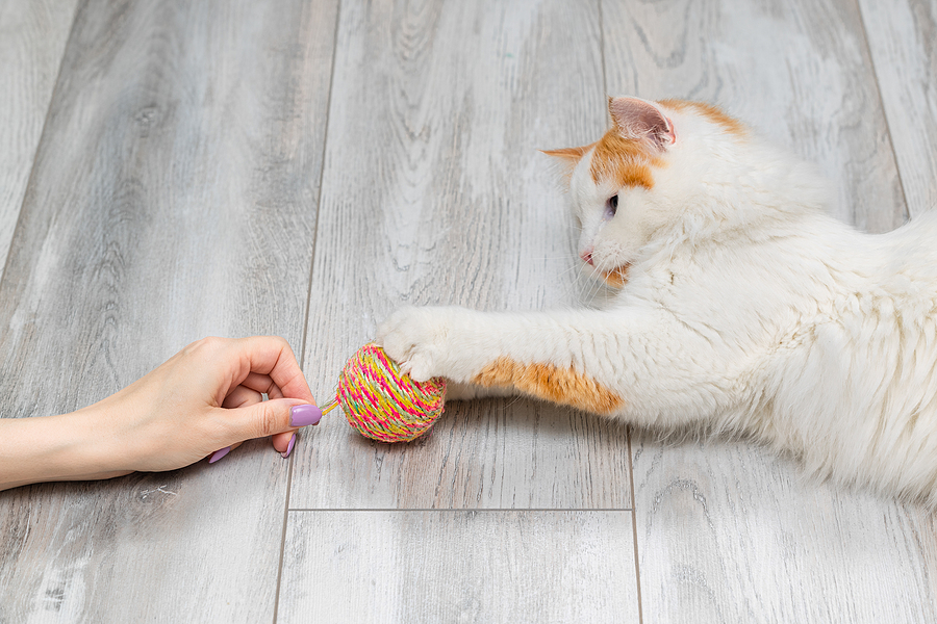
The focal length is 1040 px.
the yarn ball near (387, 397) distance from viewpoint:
61.3cm
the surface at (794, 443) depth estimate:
65.6cm
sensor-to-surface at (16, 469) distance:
62.0cm
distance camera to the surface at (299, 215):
78.1cm
